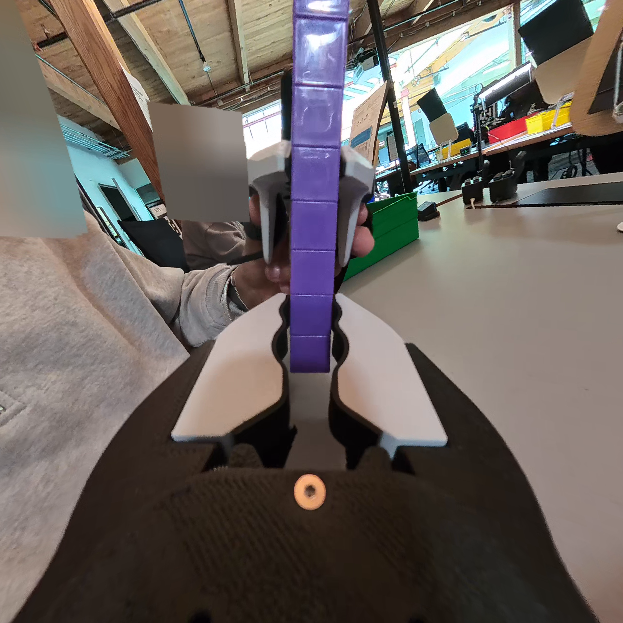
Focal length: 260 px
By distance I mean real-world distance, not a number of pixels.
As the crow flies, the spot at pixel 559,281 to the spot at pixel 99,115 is 614.2cm.
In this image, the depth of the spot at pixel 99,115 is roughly 415.2cm.
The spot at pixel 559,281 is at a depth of 29.2cm.
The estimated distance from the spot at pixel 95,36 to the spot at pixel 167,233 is 118.0cm.
